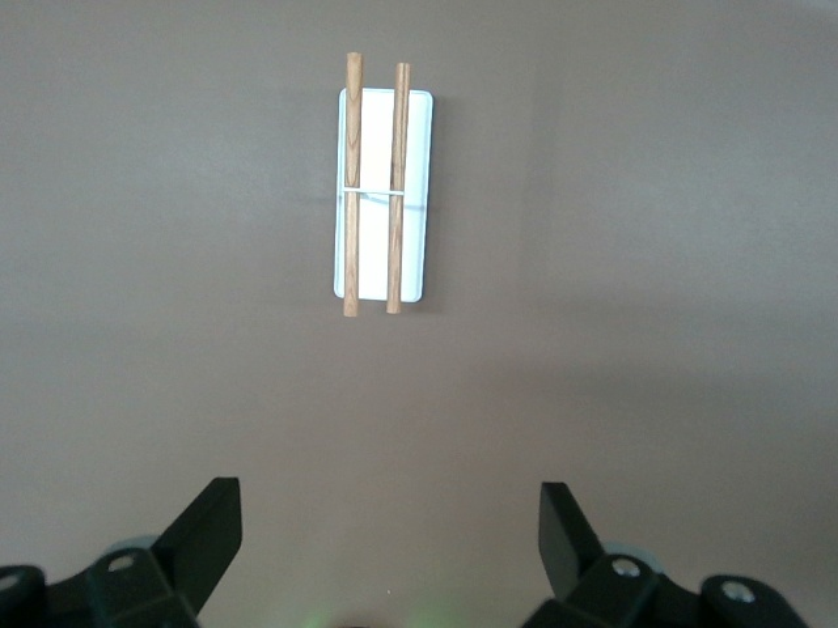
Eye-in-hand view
Prompt: fingers to the rod at [402, 68] how far
Use inches. Roughly is fine. Say it as you would aloud.
Response: Seventeen inches.

